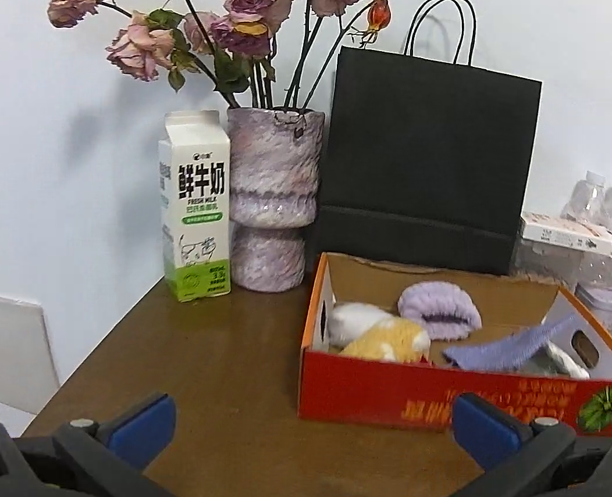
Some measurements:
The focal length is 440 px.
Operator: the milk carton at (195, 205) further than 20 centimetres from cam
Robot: yes
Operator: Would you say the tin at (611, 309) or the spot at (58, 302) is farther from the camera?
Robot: the spot at (58, 302)
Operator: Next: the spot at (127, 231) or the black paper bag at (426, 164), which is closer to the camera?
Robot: the black paper bag at (426, 164)
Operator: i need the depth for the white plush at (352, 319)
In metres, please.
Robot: ~0.431 metres
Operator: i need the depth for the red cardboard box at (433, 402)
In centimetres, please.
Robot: ~32.8 centimetres
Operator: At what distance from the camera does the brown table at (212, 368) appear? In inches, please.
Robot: ~16.1 inches
